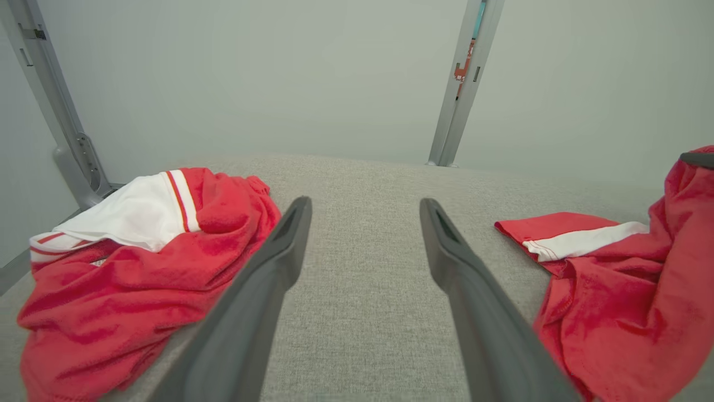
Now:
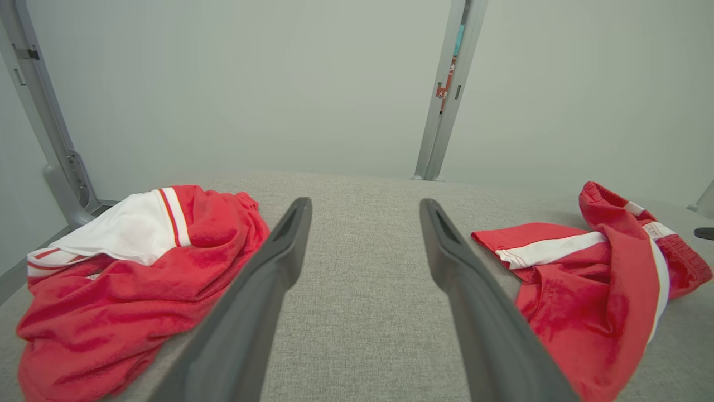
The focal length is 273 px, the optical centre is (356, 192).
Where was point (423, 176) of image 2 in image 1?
[437, 162]
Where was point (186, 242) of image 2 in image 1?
[195, 228]
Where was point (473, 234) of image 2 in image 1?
[497, 224]
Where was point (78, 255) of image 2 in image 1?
[82, 240]
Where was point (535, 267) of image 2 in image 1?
[568, 260]
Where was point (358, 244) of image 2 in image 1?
[375, 232]
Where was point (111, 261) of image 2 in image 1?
[117, 247]
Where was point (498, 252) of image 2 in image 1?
[526, 243]
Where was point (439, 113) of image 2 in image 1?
[456, 96]
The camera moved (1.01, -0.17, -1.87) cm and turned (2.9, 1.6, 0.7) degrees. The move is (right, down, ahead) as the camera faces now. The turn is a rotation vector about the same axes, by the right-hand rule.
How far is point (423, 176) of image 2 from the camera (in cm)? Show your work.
Match in image 1: (437, 162)
Lens distortion: small
With the camera's turn undone = (437, 162) rotated by (-2.9, -1.6, -0.7) degrees = (428, 175)
Disparity in x = 428 - 423 = 5 px, too small to triangulate
Depth by eye ~ 81.0 cm
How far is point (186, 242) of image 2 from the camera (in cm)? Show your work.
Match in image 1: (195, 228)
Lens distortion: small
With the camera's turn undone = (195, 228) rotated by (-2.9, -1.6, -0.7) degrees = (184, 245)
Disparity in y = 245 - 242 = 3 px, too small to triangulate
Depth by eye ~ 25.1 cm
